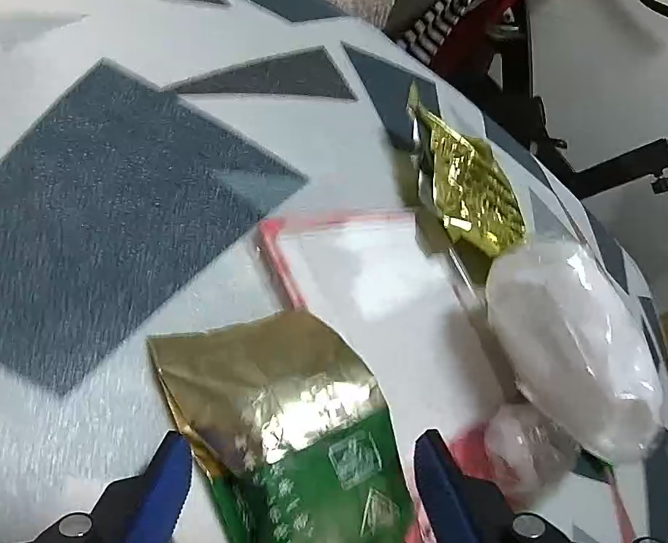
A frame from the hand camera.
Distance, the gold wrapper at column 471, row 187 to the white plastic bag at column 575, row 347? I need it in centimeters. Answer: 12.4 cm
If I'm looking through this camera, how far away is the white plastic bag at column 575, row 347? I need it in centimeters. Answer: 14.6 cm
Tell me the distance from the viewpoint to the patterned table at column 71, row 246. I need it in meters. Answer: 0.129 m
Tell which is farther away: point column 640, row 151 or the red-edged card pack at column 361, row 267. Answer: point column 640, row 151
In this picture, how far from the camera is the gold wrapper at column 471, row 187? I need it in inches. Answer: 9.6 in
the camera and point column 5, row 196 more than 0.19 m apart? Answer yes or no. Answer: no
